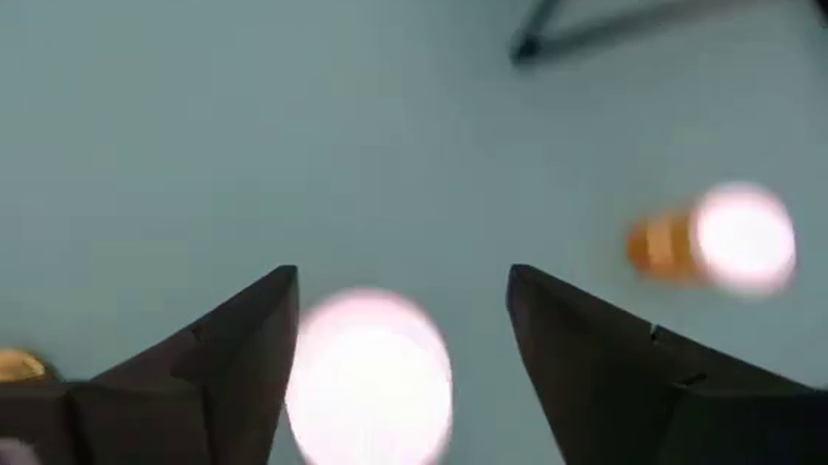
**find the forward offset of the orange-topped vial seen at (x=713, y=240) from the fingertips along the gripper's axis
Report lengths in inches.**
About 4.2 inches

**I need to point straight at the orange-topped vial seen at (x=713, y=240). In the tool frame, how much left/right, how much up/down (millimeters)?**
157 millimeters right, 40 millimeters down

